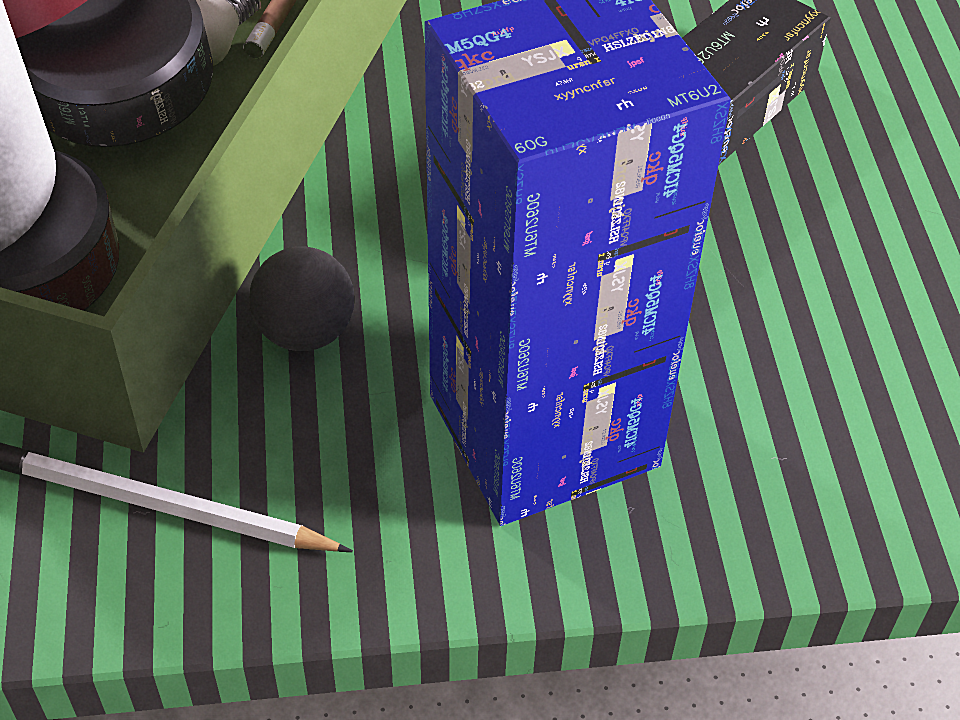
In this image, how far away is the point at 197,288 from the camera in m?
0.612

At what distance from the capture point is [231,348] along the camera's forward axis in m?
0.637

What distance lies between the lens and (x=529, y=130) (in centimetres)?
44.2

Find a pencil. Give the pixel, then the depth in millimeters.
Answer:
(164, 500), 578 millimeters

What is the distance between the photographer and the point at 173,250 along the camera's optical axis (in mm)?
580

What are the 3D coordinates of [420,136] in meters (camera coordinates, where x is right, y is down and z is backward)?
(-0.028, -0.105, -0.718)

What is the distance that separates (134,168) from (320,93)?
0.301 feet

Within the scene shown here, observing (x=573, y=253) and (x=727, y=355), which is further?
(x=727, y=355)

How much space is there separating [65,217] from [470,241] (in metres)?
0.212

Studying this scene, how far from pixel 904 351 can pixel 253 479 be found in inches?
10.80

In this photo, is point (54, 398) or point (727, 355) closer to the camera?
point (54, 398)

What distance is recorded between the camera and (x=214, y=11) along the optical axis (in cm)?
72.3

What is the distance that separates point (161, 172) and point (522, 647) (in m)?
0.284

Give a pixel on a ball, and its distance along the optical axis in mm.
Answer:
(301, 298), 605 mm

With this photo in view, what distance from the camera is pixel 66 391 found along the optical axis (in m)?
0.587

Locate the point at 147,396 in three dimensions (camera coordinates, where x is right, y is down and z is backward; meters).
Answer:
(-0.128, 0.014, -0.592)

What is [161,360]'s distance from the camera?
0.596 meters

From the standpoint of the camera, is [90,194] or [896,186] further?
[896,186]

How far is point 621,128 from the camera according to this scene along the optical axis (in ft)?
1.455
